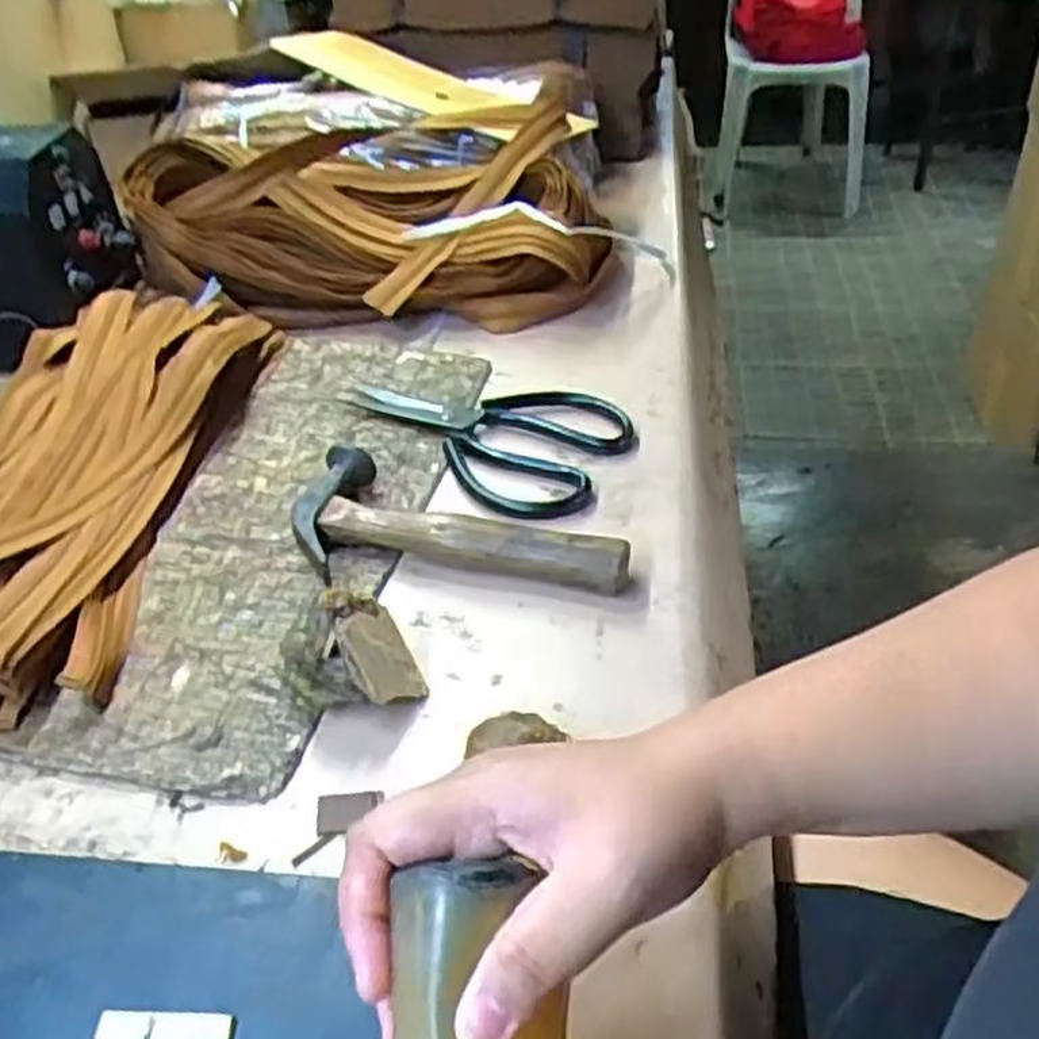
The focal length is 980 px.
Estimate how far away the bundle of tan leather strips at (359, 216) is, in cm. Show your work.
Edge pixels: (147, 272), (607, 221)
Real size across the line of sight ~ 38.1 cm
Apparent size = sqrt((607 - 147)**2 + (272 - 221)**2) = 463 px
Distance = focal length * real size / apparent size = 980 * 38.1 / 463 = 80.6 cm
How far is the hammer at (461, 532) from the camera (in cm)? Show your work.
Edge pixels: (294, 534), (630, 545)
Real size across the line of sight ~ 19.6 cm
Apparent size = sqrt((630 - 294)**2 + (545 - 534)**2) = 336 px
Distance = focal length * real size / apparent size = 980 * 19.6 / 336 = 57.2 cm
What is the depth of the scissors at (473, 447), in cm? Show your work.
Edge pixels: (353, 406), (624, 411)
Real size across the line of sight ~ 18.5 cm
Apparent size = sqrt((624 - 353)**2 + (411 - 406)**2) = 271 px
Distance = focal length * real size / apparent size = 980 * 18.5 / 271 = 66.9 cm
